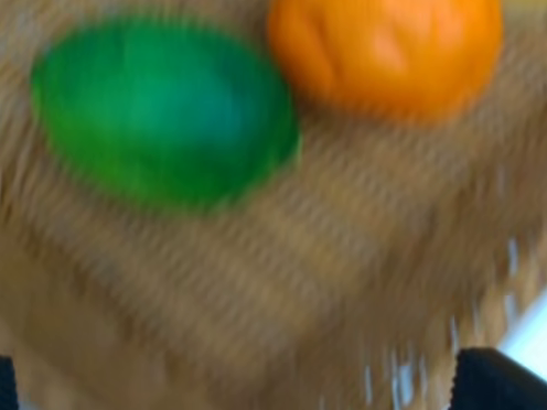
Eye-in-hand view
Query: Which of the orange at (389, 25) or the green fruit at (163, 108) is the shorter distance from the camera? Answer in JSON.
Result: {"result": "orange"}
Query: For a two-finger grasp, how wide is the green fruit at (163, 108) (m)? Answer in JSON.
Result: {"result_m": 0.058}
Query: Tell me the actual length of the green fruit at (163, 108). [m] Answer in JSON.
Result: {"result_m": 0.087}
